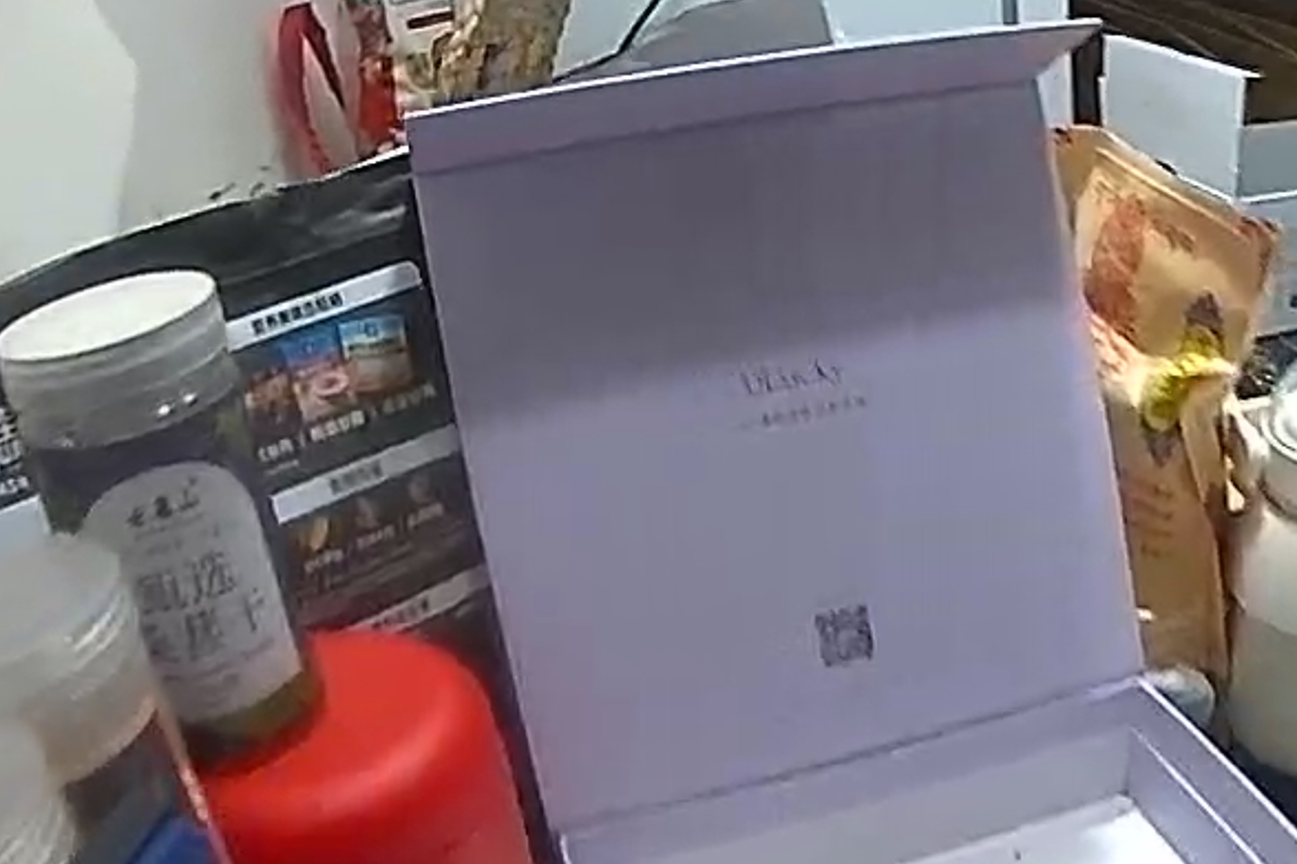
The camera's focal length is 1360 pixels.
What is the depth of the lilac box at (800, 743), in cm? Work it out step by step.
True span ≈ 21.6 cm
Edge pixels: (556, 817), (1136, 642)
Apparent span = √((1136 − 556)² + (817 − 642)²) = 606 px
Distance = focal length × true span / apparent span = 1360 × 21.6 / 606 = 48.5 cm
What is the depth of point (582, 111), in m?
0.410
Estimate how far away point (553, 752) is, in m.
0.434
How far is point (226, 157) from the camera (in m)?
0.772
